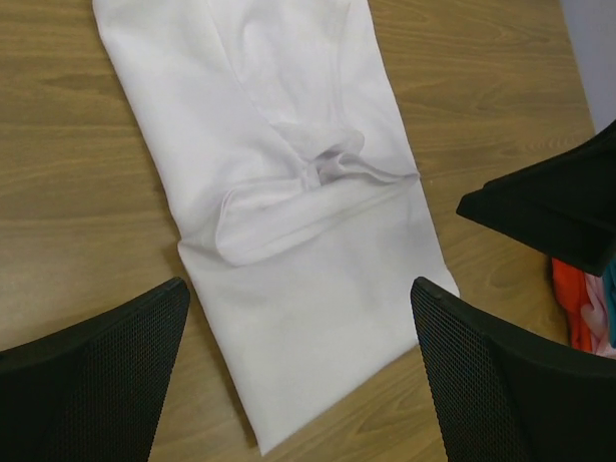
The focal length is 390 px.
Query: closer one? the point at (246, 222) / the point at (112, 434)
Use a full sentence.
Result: Of the point at (112, 434) and the point at (246, 222), the one nearer the lens is the point at (112, 434).
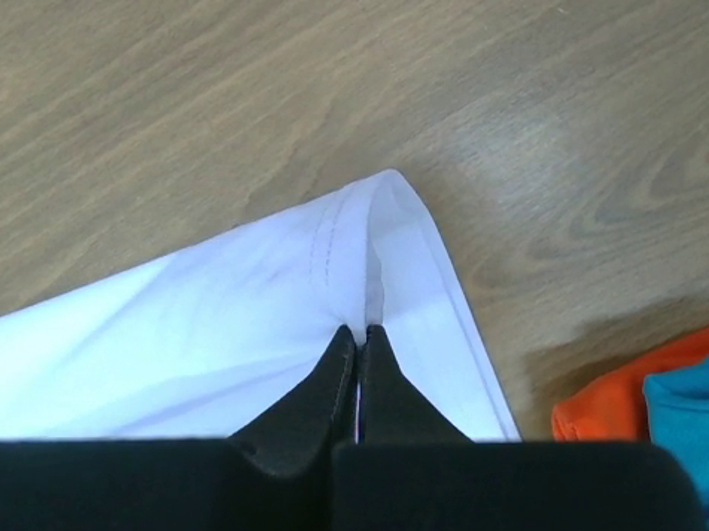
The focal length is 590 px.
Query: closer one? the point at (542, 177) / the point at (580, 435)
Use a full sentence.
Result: Of the point at (580, 435) and the point at (542, 177), the one nearer the lens is the point at (580, 435).
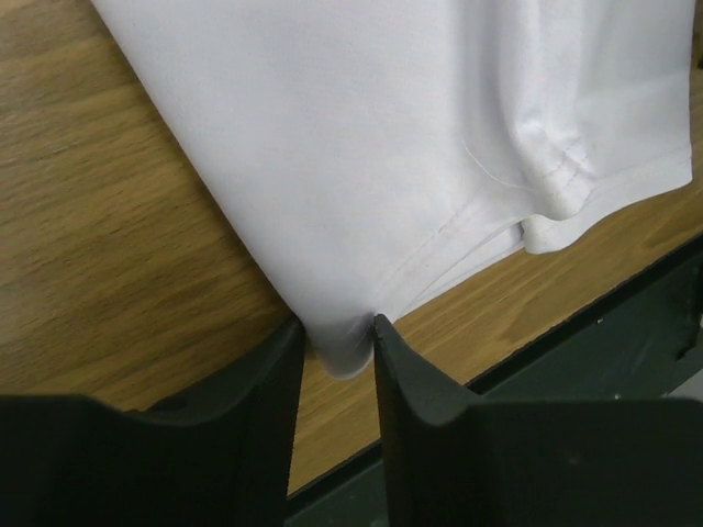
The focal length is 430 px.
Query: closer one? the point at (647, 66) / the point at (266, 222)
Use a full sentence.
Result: Of the point at (266, 222) and the point at (647, 66), the one nearer the lens is the point at (266, 222).
